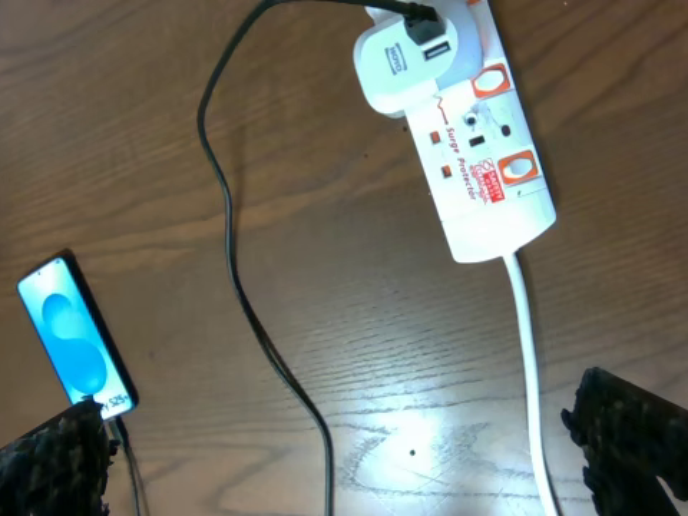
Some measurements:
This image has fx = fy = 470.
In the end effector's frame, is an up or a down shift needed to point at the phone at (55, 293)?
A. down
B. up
A.

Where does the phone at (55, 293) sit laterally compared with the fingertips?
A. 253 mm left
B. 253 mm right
A.

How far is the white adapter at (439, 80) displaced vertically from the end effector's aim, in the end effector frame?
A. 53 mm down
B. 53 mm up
B.

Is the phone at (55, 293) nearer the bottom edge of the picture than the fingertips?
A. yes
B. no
B.

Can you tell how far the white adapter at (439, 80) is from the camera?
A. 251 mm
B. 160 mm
A.

